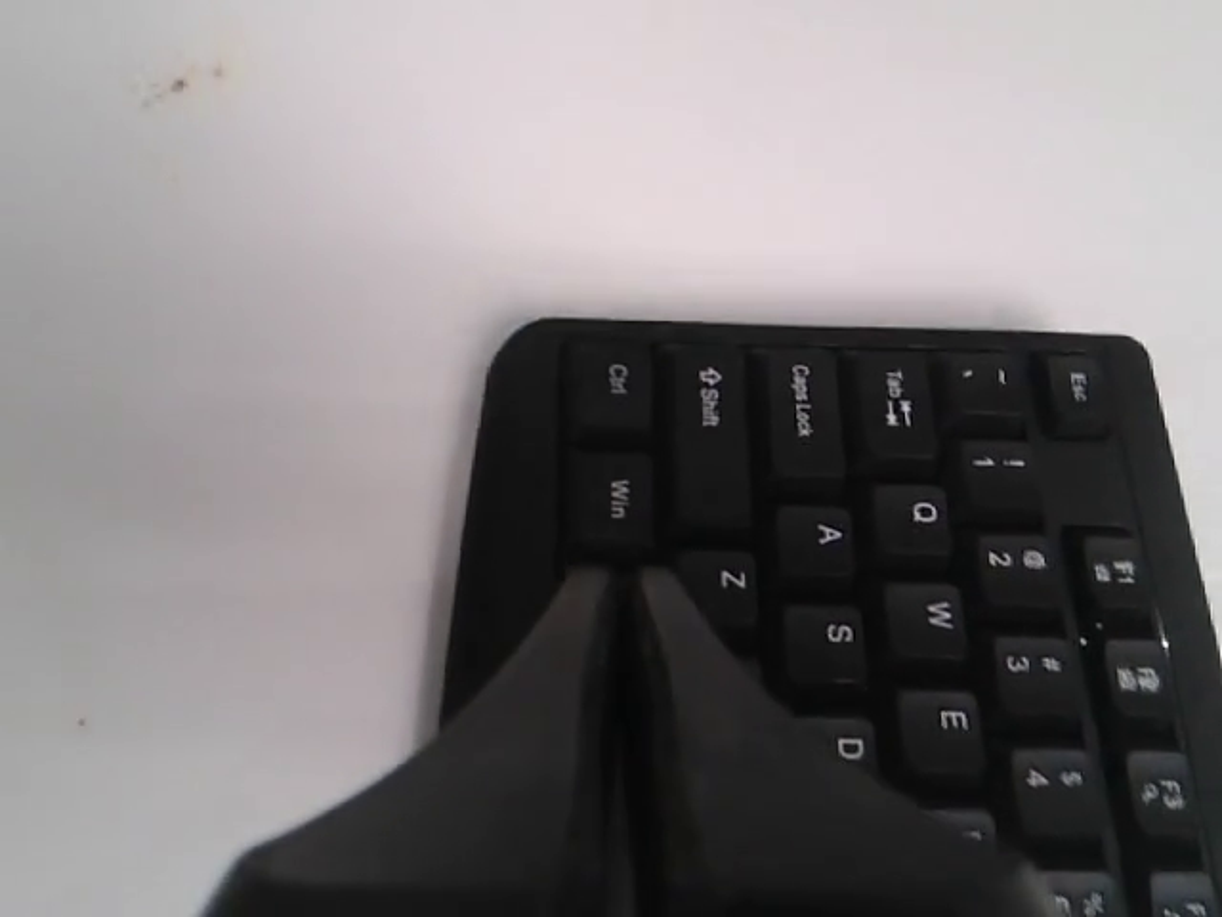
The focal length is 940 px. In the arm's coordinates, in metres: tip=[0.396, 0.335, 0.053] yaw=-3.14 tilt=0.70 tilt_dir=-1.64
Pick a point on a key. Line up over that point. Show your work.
Key: pixel (711, 476)
Going straight down, the gripper lands at: (586, 709)
Gap right in the image ≈ 0.021 m
Gap up in the image ≈ 0.043 m
Image right, in the arm's axes = (cos(yaw), sin(yaw)) = (cos(-3.14), sin(-3.14)) = (-1.000, -0.002)
Image up, in the arm's axes = (-sin(yaw), cos(yaw)) = (0.002, -1.000)
Move = gap right × image right + gap up × image up = 0.021 × (-1.000, -0.002) + 0.043 × (0.002, -1.000) = (-0.021, -0.043) m
Goal = tip + move = (0.396, 0.335) + (-0.021, -0.043) = (0.375, 0.292) m
Length of the move = √((-0.021)² + (-0.043)²) = 0.048 m
Already lined up (within 0.02 m)? 0.048 ≥ 0.02, so no
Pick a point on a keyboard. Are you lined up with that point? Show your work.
Keyboard: pixel (927, 526)
Going straight down, the gripper lands at: (586, 709)
Gap right in the image ≈ 0.063 m
Gap up in the image ≈ 0.034 m
Image right, in the arm's axes = (cos(yaw), sin(yaw)) = (cos(-3.14), sin(-3.14)) = (-1.000, -0.002)
Image up, in the arm's axes = (-sin(yaw), cos(yaw)) = (0.002, -1.000)
Move = gap right × image right + gap up × image up = 0.063 × (-1.000, -0.002) + 0.034 × (0.002, -1.000) = (-0.063, -0.034) m
Goal = tip + move = (0.396, 0.335) + (-0.063, -0.034) = (0.333, 0.301) m
Length of the move = √((-0.063)² + (-0.034)²) = 0.072 m
Lined up (within 0.02 m)? 0.072 ≥ 0.02, so no
